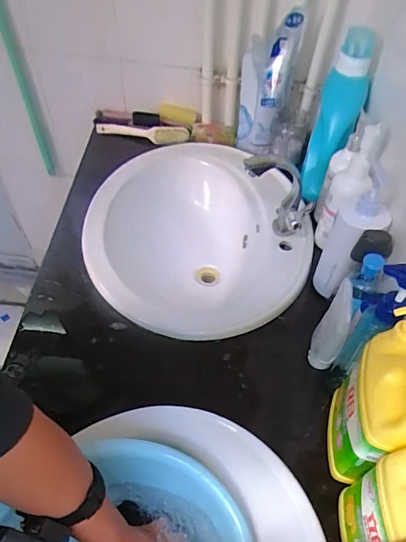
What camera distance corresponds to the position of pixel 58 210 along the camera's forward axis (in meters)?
1.40

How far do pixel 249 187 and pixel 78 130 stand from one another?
529 millimetres

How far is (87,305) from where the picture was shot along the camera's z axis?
742mm

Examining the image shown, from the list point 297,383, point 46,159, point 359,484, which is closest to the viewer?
point 359,484

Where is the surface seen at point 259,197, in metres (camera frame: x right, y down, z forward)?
(0.126, -0.144, 0.960)

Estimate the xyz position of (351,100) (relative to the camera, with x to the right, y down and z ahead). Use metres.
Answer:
(0.272, -0.286, 0.840)

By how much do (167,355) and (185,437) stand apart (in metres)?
0.16

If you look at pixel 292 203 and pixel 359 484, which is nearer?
pixel 359 484

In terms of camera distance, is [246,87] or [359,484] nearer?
[359,484]

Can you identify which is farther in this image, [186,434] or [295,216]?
[295,216]

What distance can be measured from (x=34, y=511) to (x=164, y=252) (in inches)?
28.86

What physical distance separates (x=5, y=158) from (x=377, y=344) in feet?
3.94

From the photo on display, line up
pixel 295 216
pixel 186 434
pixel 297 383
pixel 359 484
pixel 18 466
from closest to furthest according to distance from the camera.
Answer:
pixel 18 466, pixel 359 484, pixel 186 434, pixel 297 383, pixel 295 216

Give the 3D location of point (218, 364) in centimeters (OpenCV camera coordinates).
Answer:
(2.6, 15.8, 65.4)

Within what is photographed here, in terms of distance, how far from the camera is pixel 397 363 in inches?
16.75

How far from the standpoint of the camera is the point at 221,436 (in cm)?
53.7

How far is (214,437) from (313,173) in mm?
612

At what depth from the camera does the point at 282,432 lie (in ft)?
1.86

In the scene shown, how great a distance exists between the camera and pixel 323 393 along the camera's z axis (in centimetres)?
63.0

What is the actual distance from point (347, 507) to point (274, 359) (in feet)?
0.93

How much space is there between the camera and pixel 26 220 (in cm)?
155.0

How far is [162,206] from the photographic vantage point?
40.00 inches

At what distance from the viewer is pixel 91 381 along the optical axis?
61.6 centimetres
